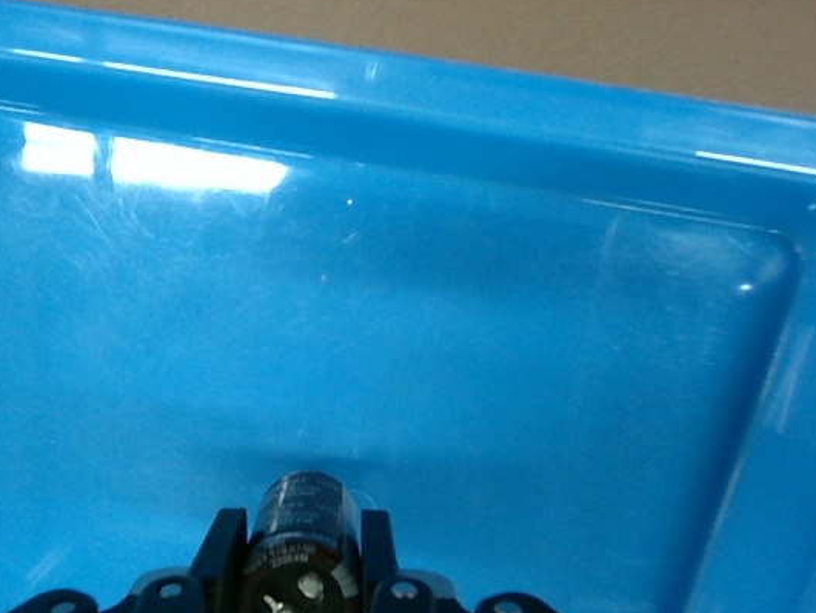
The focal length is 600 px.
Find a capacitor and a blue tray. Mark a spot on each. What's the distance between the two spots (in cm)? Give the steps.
Capacitor: pixel (297, 558), depth ≈ 13.0 cm
Blue tray: pixel (487, 110), depth ≈ 13.6 cm
Offset in the image plane ≈ 10.9 cm
Depth offset = 13.6 - 13.0 = 0.6 cm
Distance = sqrt(offset in the image plane^2 + depth offset^2) = sqrt(10.9^2 + 0.6^2) = 10.9 cm
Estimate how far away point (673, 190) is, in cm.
15.5
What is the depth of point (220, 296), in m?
0.18
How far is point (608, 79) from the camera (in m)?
0.16
